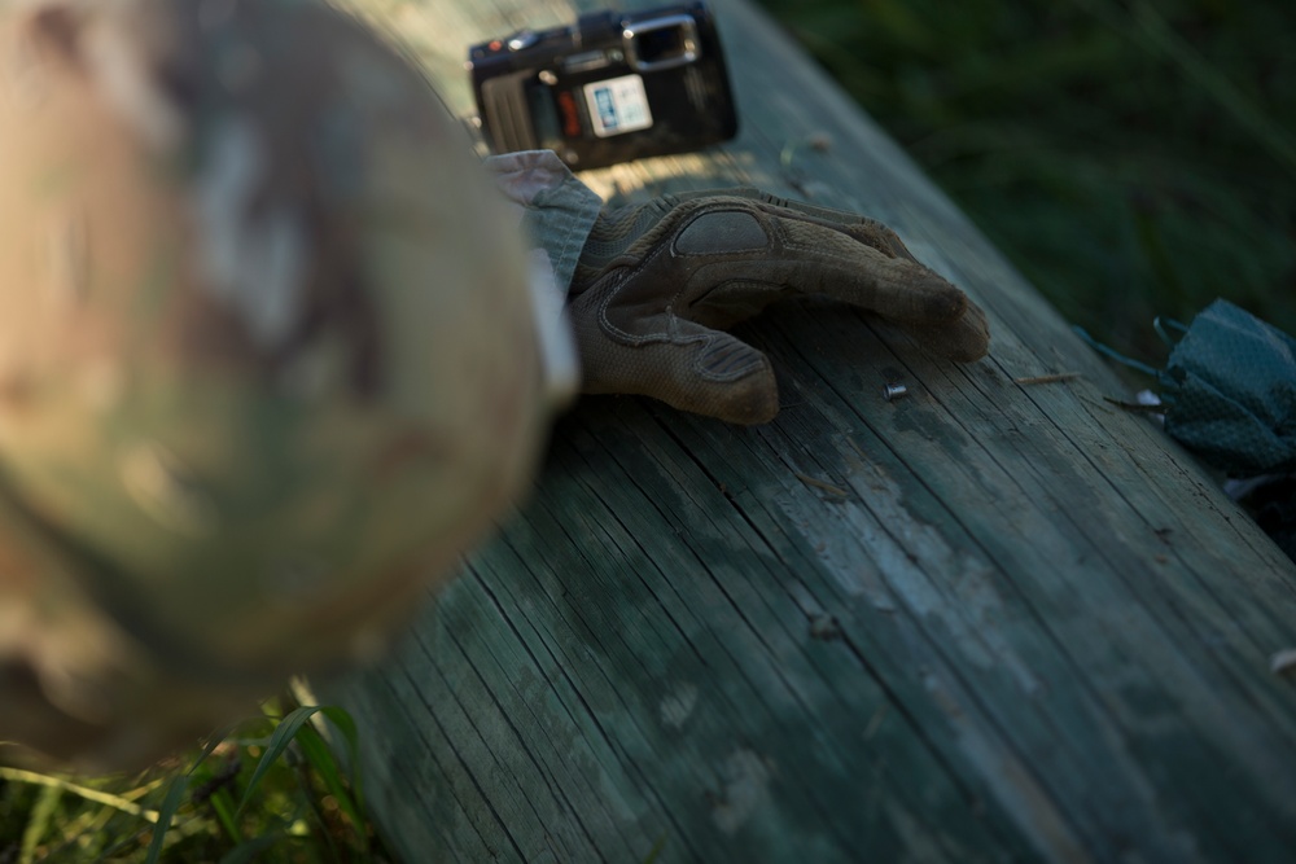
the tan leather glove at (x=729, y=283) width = 0.109 m
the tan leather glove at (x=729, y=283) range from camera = 0.846 m
